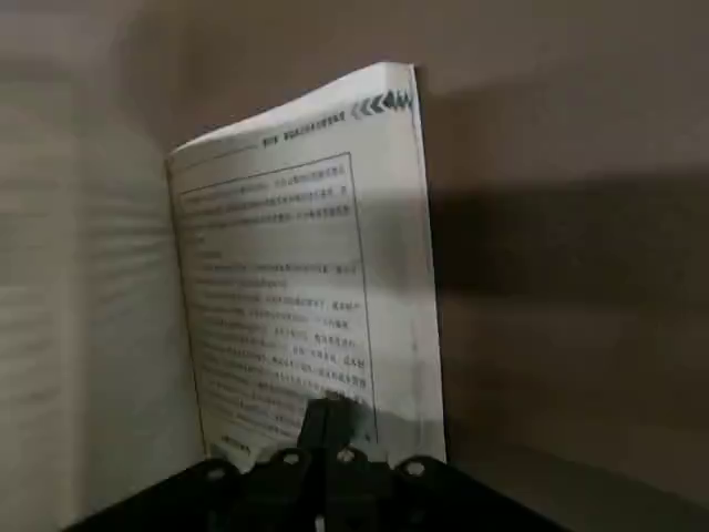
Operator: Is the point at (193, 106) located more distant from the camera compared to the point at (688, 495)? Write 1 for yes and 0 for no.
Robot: 1
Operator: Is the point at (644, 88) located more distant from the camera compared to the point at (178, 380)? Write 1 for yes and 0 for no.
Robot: 0
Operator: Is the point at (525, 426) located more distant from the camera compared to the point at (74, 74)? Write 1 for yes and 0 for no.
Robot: 0
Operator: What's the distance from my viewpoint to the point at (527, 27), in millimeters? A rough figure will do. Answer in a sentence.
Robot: The camera is separated from the point at (527, 27) by 103 mm.
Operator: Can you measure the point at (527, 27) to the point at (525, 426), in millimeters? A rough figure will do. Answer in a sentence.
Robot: The Euclidean distance from the point at (527, 27) to the point at (525, 426) measures 104 mm.
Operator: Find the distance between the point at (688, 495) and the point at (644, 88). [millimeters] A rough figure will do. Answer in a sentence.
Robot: distance from the point at (688, 495) to the point at (644, 88) is roughly 89 mm
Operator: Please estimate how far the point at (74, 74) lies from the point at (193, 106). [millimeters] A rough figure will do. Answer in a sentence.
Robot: The distance from the point at (74, 74) to the point at (193, 106) is 68 mm.
